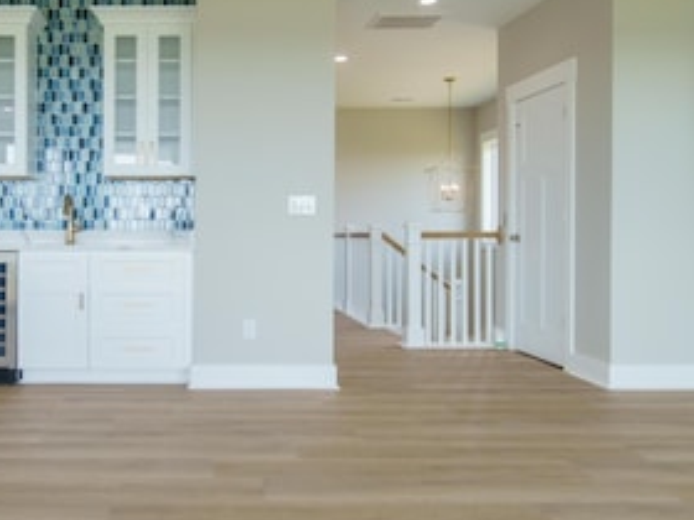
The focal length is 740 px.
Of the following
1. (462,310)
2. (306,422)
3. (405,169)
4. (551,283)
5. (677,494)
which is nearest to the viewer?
(677,494)

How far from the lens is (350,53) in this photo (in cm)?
797

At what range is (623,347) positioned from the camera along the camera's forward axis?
17.1 ft

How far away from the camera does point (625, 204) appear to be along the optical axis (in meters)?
5.18

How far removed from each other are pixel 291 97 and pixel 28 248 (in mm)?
1965

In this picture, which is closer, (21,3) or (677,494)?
(677,494)

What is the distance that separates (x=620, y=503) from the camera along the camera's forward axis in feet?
9.83

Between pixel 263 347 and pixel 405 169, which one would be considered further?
pixel 405 169

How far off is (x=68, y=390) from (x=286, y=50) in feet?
8.39

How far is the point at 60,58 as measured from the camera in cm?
502

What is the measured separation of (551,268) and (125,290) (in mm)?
3250

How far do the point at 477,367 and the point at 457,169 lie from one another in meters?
7.01

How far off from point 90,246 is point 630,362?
3.59 meters

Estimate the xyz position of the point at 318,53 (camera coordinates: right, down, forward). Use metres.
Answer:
(-0.20, -1.32, 4.68)

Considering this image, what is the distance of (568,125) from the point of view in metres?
5.69

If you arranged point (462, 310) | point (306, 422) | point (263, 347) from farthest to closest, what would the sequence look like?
point (462, 310)
point (263, 347)
point (306, 422)

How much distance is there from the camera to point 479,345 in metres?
6.90

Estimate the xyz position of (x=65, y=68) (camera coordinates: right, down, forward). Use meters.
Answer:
(-2.05, -1.40, 5.03)

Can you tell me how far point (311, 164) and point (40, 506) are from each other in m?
2.78

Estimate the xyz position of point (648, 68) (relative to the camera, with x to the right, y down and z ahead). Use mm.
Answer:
(1872, -1245, 5166)

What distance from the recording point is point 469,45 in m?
8.02

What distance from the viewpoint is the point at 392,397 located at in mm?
4697

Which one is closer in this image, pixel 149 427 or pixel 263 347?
pixel 149 427
